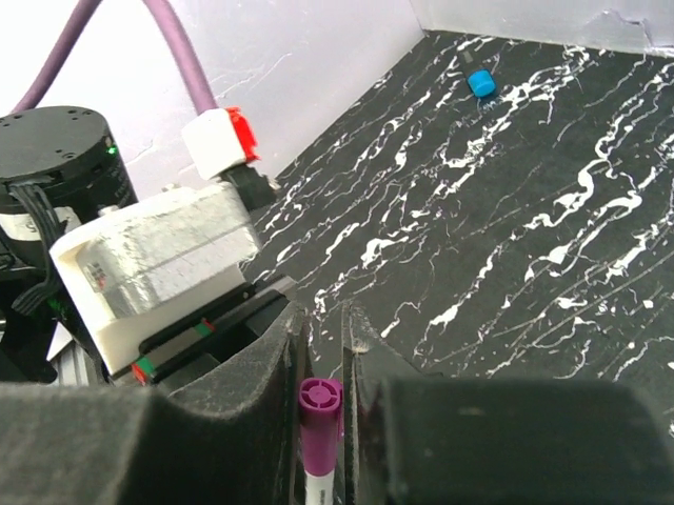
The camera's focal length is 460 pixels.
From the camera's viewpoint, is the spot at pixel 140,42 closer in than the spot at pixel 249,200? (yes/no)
No
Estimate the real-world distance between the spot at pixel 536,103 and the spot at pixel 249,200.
47.2 cm
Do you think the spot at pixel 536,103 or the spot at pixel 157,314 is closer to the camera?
The spot at pixel 157,314
